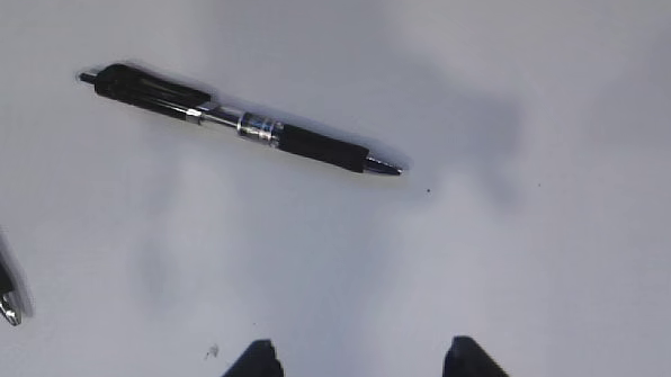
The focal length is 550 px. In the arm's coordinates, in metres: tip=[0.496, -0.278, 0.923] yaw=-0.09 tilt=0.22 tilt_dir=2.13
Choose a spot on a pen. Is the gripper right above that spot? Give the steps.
Pen: at (121, 82)
Where the gripper would land: (391, 223)
Offset right in the picture ~ -0.119 m
Offset up in the picture ~ 0.060 m
Picture right, in the arm's axes = (cos(yaw), sin(yaw)) = (cos(-0.09), sin(-0.09)) = (0.996, -0.090)
Picture up, in the arm's axes = (-sin(yaw), cos(yaw)) = (0.090, 0.996)
Move = offset right * picture right + offset up * picture up = -0.119 * (0.996, -0.090) + 0.060 * (0.090, 0.996) = (-0.113, 0.070) m
Target = tip + move = (0.496, -0.278) + (-0.113, 0.070) = (0.383, -0.208) m
Length of the move = sqrt((-0.113)**2 + 0.070**2) = 0.133 m
Lined up (within 0.02 m)? 0.133 >= 0.02, so no
